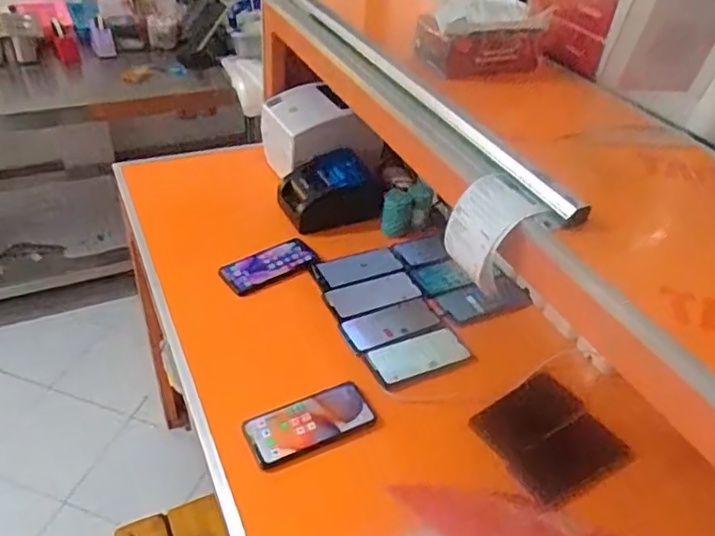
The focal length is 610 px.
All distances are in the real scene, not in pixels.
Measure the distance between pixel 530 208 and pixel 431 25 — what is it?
1.262 ft

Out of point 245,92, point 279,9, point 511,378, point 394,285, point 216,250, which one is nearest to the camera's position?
point 511,378

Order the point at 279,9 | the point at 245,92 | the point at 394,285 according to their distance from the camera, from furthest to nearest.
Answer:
the point at 245,92 > the point at 279,9 > the point at 394,285

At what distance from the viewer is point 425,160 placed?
3.890 feet

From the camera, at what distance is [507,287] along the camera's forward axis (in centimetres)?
108.7

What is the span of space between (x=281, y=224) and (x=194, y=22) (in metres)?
0.893

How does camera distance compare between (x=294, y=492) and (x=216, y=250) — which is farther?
(x=216, y=250)

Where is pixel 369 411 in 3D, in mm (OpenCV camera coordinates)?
(16, 197, 834)

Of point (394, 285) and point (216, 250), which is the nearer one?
point (394, 285)

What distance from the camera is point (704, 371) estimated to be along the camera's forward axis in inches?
20.26

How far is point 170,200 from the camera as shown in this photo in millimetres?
1476

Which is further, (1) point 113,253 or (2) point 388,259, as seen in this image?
(1) point 113,253

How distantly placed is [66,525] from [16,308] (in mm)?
795

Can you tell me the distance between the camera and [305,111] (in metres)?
1.245

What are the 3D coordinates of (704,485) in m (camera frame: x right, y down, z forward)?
(0.502, 0.315, 0.881)

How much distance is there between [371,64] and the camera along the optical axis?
43.24 inches

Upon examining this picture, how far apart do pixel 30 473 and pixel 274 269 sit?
1.162 metres

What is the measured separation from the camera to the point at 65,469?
5.707ft

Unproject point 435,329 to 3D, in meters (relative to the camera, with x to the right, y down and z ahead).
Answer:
(0.126, 0.099, 0.978)

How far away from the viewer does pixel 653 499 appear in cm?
89.7

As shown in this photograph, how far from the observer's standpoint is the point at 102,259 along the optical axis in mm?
2109

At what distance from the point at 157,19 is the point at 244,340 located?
1089 millimetres

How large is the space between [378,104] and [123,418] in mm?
1285
